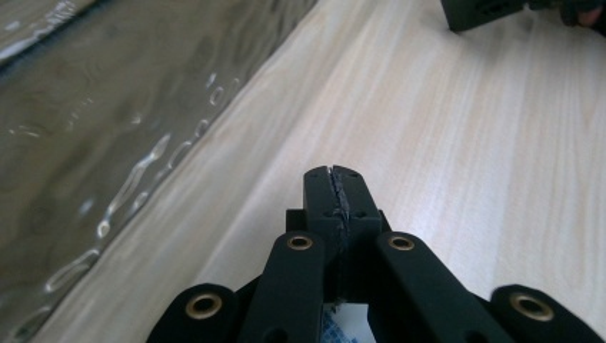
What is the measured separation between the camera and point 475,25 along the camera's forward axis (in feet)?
0.625

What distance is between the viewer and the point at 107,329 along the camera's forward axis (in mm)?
103

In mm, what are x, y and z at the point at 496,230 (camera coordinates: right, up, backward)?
(89, -27, -141)

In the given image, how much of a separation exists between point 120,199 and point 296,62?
11.2cm

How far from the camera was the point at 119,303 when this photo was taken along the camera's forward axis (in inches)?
4.20

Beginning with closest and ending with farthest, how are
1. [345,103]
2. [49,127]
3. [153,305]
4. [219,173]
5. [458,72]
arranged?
[49,127]
[153,305]
[219,173]
[345,103]
[458,72]

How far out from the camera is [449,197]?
0.145 m

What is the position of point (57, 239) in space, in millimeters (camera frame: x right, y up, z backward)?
(-69, -19, -86)

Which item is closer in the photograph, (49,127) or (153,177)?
(49,127)

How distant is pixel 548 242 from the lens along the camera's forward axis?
0.143 meters

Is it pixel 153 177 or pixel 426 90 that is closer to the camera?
pixel 153 177

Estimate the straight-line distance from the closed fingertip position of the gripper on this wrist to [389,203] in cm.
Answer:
4.0

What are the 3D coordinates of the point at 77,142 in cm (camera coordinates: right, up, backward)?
(-5.5, 0.7, -7.5)

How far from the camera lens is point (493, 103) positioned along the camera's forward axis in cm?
17.8

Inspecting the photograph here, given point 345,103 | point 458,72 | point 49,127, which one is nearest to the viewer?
point 49,127

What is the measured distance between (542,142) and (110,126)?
0.203m

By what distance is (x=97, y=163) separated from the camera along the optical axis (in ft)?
0.280

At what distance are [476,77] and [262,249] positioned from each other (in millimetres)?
162

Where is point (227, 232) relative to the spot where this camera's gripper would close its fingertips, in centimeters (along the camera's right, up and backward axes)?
(-3.9, -1.7, -1.0)

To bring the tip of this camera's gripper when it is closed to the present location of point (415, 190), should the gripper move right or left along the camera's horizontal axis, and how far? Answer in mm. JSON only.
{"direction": "right", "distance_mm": 43}

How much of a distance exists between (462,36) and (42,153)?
226 mm

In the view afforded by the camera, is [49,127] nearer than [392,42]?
Yes

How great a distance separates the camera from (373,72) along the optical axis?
0.576 feet

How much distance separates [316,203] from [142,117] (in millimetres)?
59

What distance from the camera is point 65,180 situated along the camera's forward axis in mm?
78

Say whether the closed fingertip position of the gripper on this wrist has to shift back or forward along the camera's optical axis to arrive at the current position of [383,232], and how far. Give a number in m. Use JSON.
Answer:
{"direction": "back", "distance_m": 0.032}

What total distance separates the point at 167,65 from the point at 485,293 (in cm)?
14.6
